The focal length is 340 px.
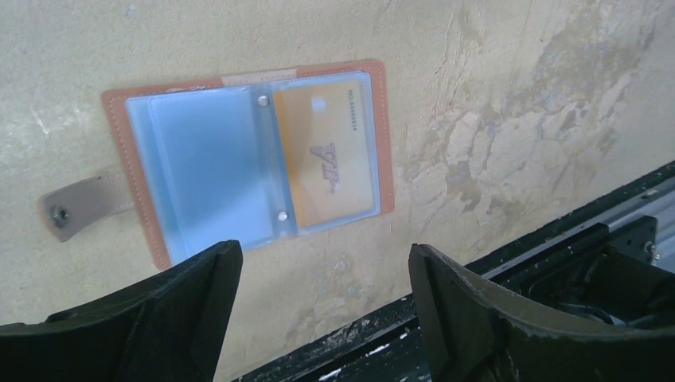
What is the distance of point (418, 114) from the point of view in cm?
24.6

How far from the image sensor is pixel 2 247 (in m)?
0.173

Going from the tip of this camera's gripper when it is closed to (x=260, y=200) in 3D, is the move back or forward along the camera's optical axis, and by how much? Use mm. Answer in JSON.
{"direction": "forward", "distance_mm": 61}

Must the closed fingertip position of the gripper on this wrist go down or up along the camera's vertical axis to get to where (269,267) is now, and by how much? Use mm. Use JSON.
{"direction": "down", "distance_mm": 27}

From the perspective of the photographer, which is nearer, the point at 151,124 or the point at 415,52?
the point at 151,124

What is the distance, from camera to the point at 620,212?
14.93 inches

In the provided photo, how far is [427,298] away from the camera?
11.9 cm

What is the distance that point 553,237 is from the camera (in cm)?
34.7

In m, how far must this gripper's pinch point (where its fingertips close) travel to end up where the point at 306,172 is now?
0.082

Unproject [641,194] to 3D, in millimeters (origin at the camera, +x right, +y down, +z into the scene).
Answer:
(342, 2, 387)

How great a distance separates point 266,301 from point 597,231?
355 millimetres

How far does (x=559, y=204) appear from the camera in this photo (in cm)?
33.7

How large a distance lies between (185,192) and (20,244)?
8.5 centimetres

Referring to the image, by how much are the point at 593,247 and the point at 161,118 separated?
41.5 cm

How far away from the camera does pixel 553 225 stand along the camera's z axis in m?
0.343

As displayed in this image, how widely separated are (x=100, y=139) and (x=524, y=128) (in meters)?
0.304

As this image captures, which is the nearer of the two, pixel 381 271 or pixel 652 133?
pixel 381 271

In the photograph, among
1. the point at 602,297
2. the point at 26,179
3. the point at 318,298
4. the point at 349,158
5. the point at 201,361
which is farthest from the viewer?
the point at 602,297

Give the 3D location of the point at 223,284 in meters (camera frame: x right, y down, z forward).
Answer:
(-0.043, 0.034, 0.125)

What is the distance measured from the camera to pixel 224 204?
7.88 inches

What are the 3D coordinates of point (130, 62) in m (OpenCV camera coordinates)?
(-0.107, -0.066, 0.173)

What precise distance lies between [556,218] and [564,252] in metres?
0.040

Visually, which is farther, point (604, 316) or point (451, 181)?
point (604, 316)

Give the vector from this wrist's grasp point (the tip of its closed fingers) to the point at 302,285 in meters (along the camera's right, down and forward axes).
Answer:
(-0.021, 0.042, 0.099)

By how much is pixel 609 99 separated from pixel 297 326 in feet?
1.146

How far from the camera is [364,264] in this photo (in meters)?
0.264

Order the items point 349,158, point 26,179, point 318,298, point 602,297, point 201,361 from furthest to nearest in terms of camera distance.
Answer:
point 602,297
point 318,298
point 349,158
point 26,179
point 201,361
